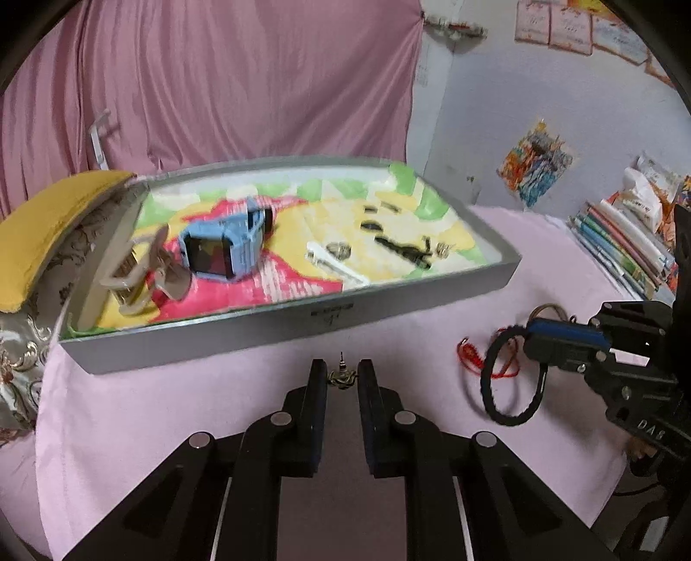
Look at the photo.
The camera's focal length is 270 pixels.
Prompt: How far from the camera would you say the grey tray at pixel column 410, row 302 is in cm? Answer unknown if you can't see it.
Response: 16.8cm

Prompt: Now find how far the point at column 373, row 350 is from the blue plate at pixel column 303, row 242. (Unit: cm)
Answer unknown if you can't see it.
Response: unknown

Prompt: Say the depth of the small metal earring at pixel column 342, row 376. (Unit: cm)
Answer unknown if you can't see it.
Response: 13.3cm

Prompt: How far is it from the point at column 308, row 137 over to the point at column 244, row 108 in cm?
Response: 34.4cm

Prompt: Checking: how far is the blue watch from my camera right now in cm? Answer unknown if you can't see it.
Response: 15.5cm

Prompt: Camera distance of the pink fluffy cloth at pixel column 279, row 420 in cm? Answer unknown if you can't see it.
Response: unknown

